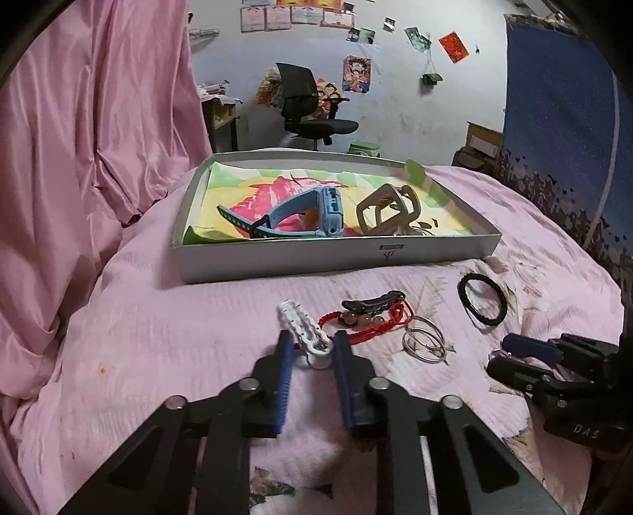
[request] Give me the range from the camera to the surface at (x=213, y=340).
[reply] Around 123 mm.
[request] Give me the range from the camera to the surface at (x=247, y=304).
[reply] Around 150 mm.
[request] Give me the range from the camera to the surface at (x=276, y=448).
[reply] Around 70 mm.
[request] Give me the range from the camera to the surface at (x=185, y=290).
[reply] Around 155 mm.
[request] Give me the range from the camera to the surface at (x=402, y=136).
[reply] Around 1988 mm.
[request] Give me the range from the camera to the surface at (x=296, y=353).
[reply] Around 119 mm.
